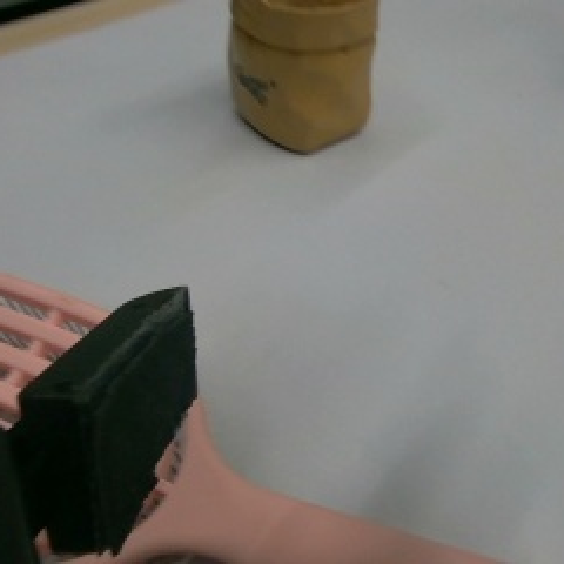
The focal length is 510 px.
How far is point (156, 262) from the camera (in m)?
0.225
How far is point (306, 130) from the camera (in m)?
0.273
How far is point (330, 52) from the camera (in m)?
0.247
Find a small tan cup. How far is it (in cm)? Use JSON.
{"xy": [301, 41], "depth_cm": 23.9}
